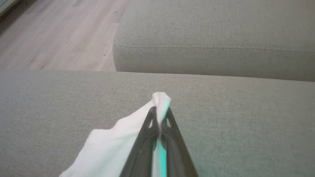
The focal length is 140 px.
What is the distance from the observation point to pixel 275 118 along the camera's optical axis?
0.510 ft

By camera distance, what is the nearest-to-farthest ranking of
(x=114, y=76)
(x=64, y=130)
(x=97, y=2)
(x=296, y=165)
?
(x=296, y=165) < (x=64, y=130) < (x=114, y=76) < (x=97, y=2)

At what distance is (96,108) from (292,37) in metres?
0.380

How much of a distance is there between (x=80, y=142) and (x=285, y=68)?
39.5 cm

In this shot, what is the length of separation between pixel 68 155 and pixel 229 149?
202 mm

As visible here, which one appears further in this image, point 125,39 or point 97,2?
point 97,2

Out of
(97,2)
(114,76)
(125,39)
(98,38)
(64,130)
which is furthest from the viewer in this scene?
(97,2)

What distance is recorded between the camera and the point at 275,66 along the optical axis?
0.893 feet

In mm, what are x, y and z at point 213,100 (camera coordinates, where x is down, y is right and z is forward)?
(16, 78, 188)

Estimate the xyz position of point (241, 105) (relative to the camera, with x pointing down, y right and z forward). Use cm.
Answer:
(2.2, 11.0, 17.5)

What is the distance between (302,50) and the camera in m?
0.247

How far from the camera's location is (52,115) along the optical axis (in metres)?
0.225

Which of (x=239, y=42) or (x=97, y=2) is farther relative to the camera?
(x=97, y=2)

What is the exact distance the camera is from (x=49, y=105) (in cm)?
24.3

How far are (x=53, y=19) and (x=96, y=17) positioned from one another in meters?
0.583

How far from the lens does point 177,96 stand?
0.665ft

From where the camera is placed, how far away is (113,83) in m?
0.250

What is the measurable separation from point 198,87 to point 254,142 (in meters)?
0.100

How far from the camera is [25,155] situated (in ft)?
0.614

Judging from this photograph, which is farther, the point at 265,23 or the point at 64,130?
the point at 265,23

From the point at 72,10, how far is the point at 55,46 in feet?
1.818

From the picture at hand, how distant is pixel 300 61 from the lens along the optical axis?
256 millimetres

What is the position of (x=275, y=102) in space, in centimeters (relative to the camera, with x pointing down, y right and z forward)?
(1.8, 15.2, 16.9)
